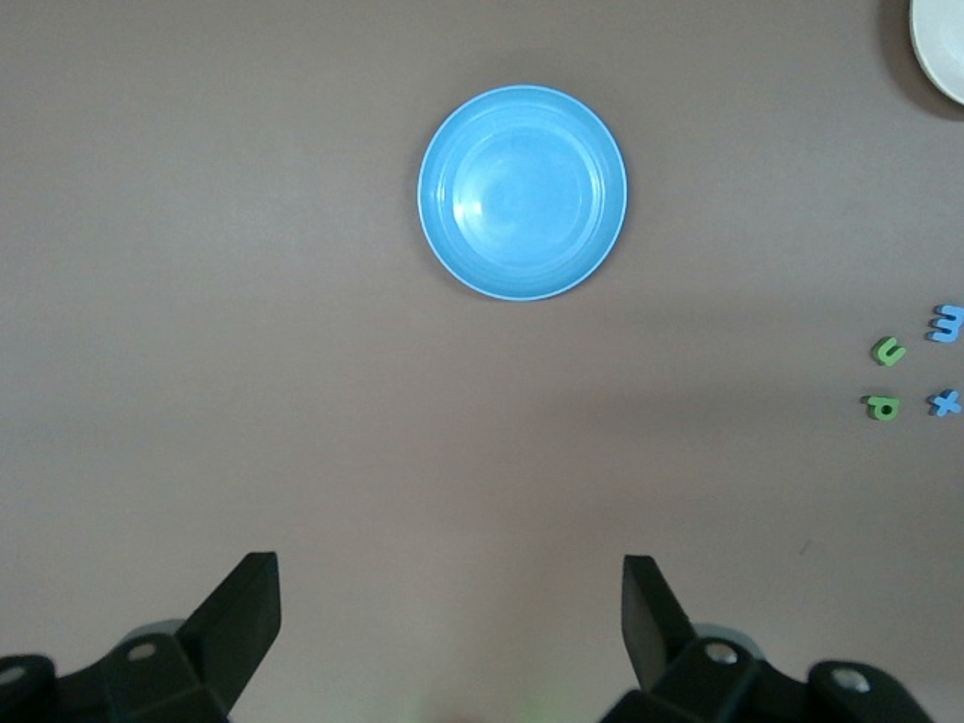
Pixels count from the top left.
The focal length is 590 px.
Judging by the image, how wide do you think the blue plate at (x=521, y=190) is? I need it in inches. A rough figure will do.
Approx. 8 in.

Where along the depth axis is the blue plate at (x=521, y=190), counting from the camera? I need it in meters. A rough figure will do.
Approx. 0.58 m.

